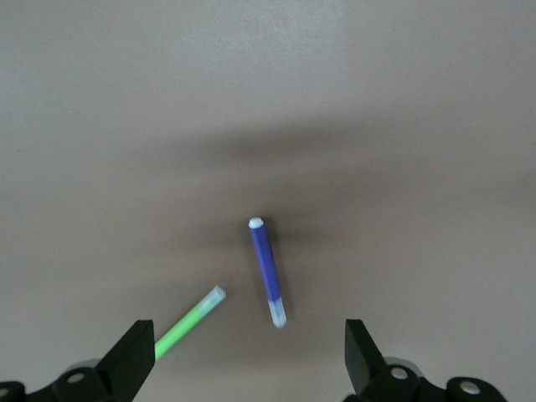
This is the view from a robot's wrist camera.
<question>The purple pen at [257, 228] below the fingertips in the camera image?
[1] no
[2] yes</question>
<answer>1</answer>
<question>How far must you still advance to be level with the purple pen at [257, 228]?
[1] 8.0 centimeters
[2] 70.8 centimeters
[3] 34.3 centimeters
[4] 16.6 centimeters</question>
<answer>4</answer>
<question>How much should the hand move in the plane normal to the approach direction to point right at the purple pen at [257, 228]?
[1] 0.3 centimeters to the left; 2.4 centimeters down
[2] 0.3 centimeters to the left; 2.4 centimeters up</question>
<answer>2</answer>
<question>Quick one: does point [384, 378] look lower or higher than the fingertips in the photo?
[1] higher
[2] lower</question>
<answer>2</answer>
